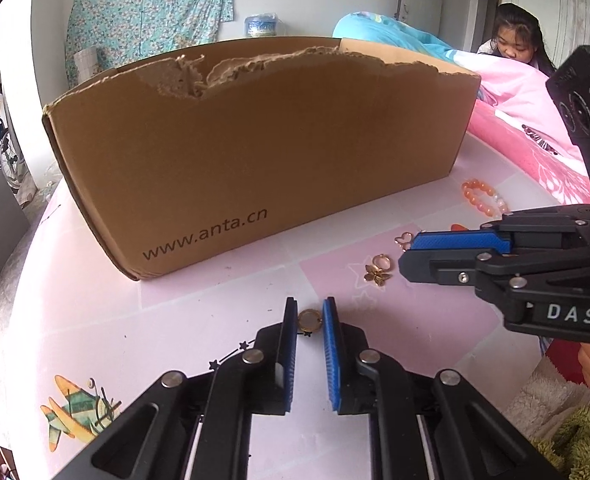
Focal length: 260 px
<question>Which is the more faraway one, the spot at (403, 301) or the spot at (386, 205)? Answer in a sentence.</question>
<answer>In this photo, of the spot at (403, 301) and the spot at (386, 205), the more distant one is the spot at (386, 205).</answer>
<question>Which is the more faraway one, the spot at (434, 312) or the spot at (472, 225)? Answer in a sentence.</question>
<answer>In this photo, of the spot at (434, 312) and the spot at (472, 225), the more distant one is the spot at (472, 225).</answer>
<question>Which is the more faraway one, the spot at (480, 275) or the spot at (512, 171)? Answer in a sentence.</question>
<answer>In this photo, of the spot at (480, 275) and the spot at (512, 171), the more distant one is the spot at (512, 171).</answer>
